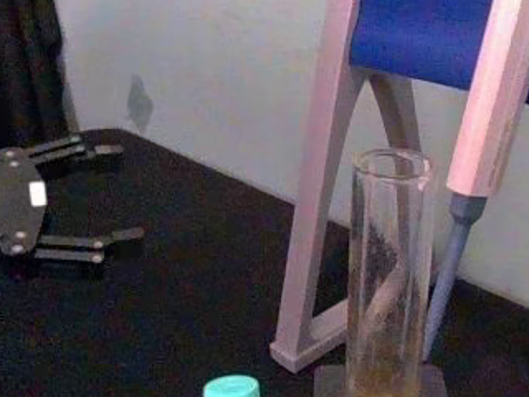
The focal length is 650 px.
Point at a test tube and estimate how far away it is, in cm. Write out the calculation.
Location: (390, 237)
Edges: (348, 331), (422, 334)
Span in the image = sqrt((422 - 348)^2 + (334 - 331)^2) = 74 px
Real span: about 1.5 cm
Depth = focal length * real span / span in the image = 650 * 1.5 / 74 = 13.2 cm
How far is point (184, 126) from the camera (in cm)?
79.7
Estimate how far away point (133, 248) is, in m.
0.386
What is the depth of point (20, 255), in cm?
35.7
